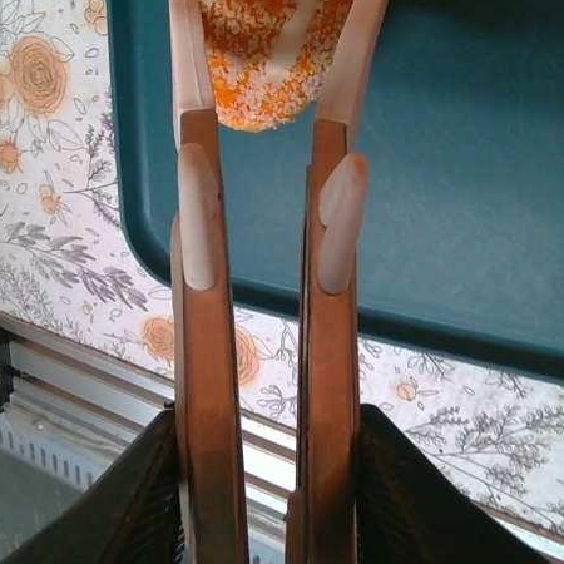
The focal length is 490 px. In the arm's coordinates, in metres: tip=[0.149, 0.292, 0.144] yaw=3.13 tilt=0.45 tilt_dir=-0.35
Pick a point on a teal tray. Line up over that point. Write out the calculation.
Teal tray: at (480, 151)
Where the gripper would land: (266, 431)
Error right in the image ≈ 0.031 m
Error up in the image ≈ 0.042 m
Image right, in the arm's axes = (cos(yaw), sin(yaw)) = (cos(3.13), sin(3.13)) = (-1.000, 0.012)
Image up, in the arm's axes = (-sin(yaw), cos(yaw)) = (-0.012, -1.000)
Move = error right × image right + error up × image up = 0.031 × (-1.000, 0.012) + 0.042 × (-0.012, -1.000) = (-0.032, -0.042) m
Target = tip + move = (0.149, 0.292) + (-0.032, -0.042) = (0.117, 0.250) m
Distance to move = √((-0.032)² + (-0.042)²) = 0.053 m
Lined up before the move (within 0.02 m)? 0.053 ≥ 0.02, so no
